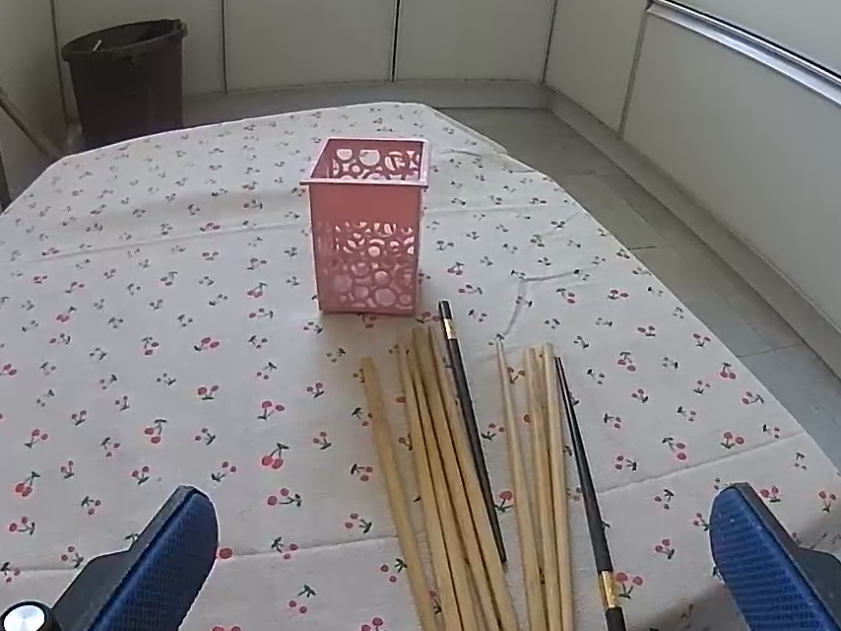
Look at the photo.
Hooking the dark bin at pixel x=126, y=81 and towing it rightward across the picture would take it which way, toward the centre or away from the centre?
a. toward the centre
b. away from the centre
a

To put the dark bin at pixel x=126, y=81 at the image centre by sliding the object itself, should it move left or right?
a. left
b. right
b

